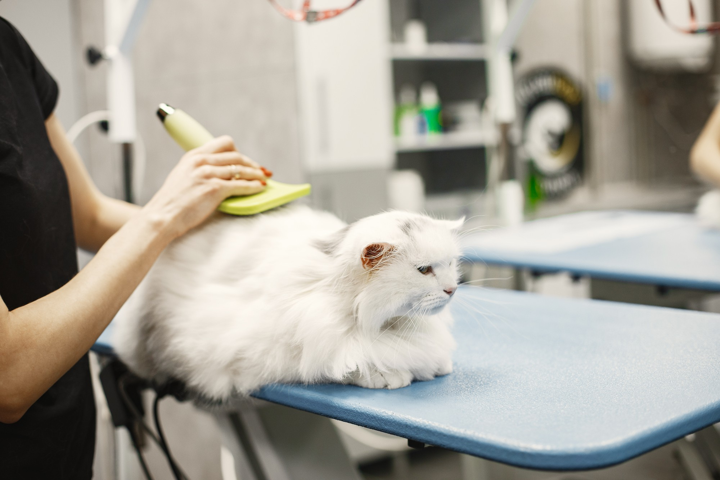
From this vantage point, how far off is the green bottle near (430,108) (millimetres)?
Close to 2929 millimetres.
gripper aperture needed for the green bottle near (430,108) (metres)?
I'd say 0.068 metres.
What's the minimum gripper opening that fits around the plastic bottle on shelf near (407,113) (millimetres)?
Probably around 78 millimetres.
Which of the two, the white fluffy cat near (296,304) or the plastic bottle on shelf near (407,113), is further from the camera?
I think the plastic bottle on shelf.
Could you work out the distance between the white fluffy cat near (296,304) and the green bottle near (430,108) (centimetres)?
Roughly 190.4 centimetres.
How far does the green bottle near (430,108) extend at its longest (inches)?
Looks like 6.9 inches.
